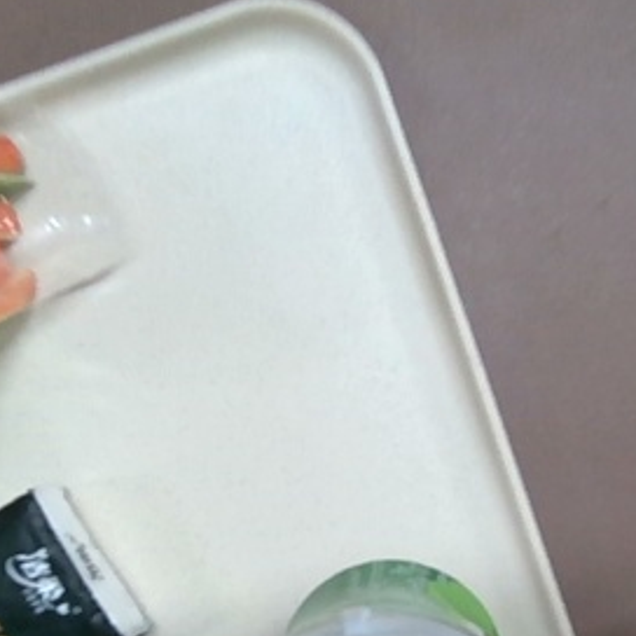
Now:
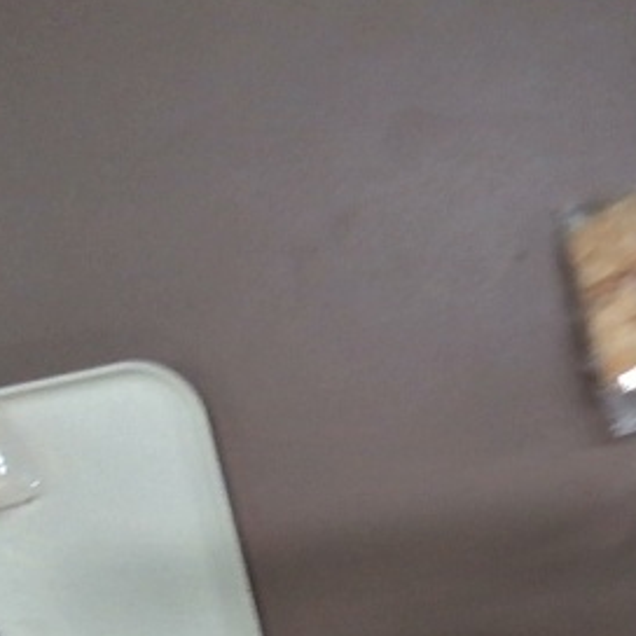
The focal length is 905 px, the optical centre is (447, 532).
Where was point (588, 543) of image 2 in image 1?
out of view
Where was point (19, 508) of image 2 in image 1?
[92, 289]
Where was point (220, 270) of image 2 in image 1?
out of view
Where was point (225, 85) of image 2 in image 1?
out of view
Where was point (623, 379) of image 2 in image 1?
out of view
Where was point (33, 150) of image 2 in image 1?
out of view
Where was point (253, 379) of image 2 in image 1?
[445, 25]
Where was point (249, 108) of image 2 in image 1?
out of view
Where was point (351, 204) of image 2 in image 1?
out of view
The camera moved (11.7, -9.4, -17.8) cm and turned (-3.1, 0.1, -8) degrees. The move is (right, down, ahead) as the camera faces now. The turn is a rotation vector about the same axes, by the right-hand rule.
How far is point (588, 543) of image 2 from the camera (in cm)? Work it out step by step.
Same point in image 1: out of view, so can't triangulate
Depth by eye ≈ 46.0 cm
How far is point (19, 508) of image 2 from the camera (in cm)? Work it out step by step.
Same point in image 1: (92, 289)
Lens distortion: small
Without the rotation = (92, 289) rotated by (3.1, -0.1, 8) degrees = (125, 187)
Shift in y = 187 − 508 = -321 px
Pixels from centre = 187 − 532 = -345 px
Depth = (focal length × move down − pixels from centre × move ahead) / shift = (905 × (-9.4) − (-345) × (-17.8)) / (-321) = (-8507 − 6141) / (-321) = -14648 / (-321) = 45.6 cm
